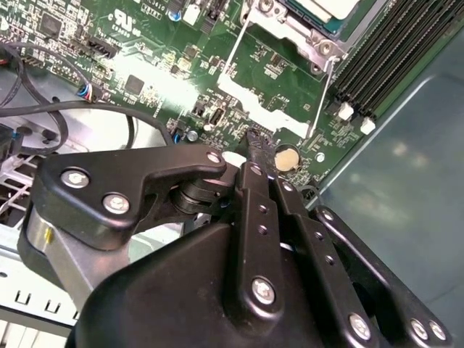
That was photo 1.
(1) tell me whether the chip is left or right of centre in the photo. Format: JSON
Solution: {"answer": "left"}
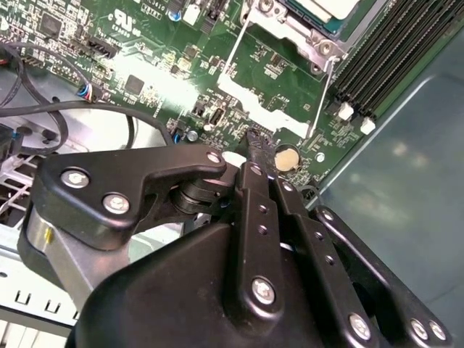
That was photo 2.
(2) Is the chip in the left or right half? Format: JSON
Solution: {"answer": "left"}
